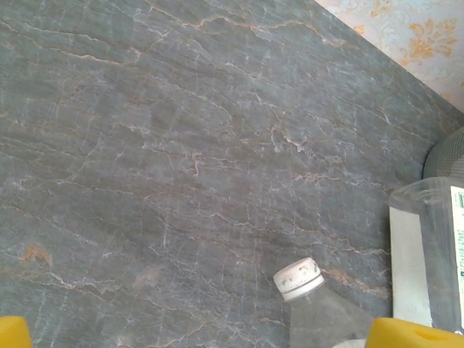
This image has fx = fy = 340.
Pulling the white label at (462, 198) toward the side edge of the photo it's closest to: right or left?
right
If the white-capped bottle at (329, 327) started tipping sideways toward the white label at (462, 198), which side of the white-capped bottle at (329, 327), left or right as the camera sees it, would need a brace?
right
